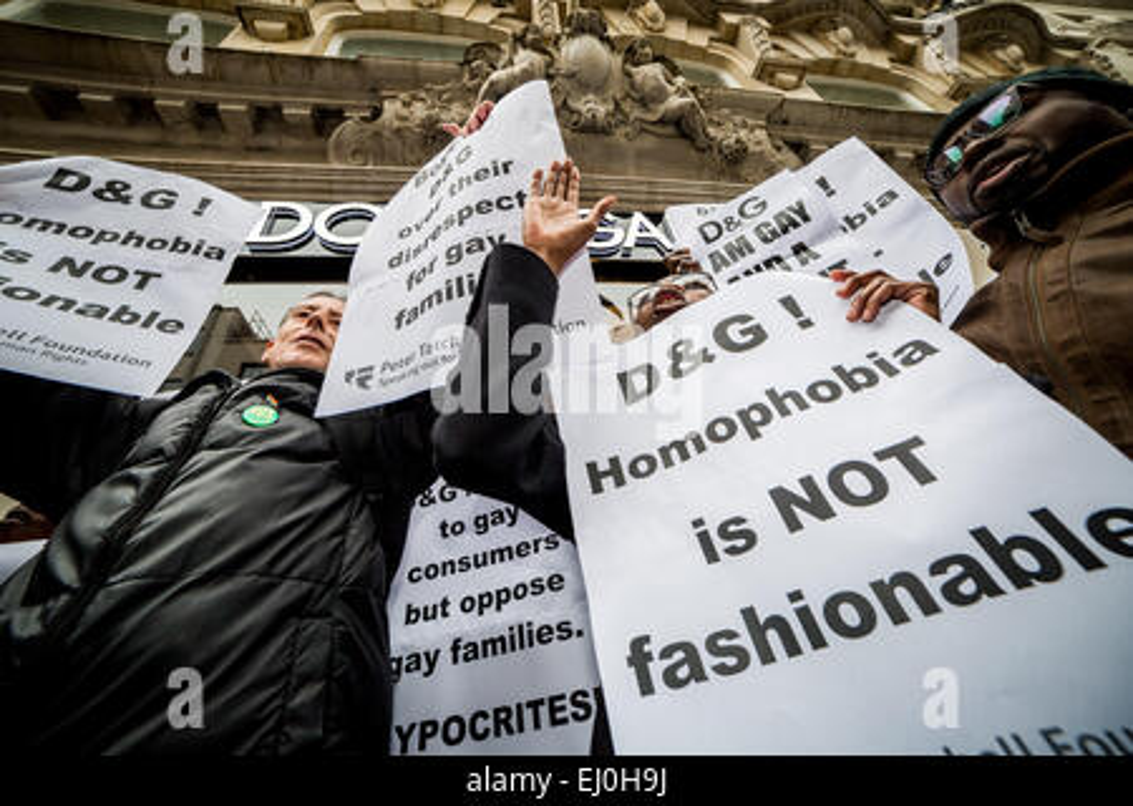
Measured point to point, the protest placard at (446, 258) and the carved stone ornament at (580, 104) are 7 ft apart.
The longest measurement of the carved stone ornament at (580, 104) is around 7 ft.
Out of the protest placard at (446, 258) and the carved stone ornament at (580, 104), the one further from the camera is the carved stone ornament.
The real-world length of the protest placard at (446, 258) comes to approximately 2 ft.
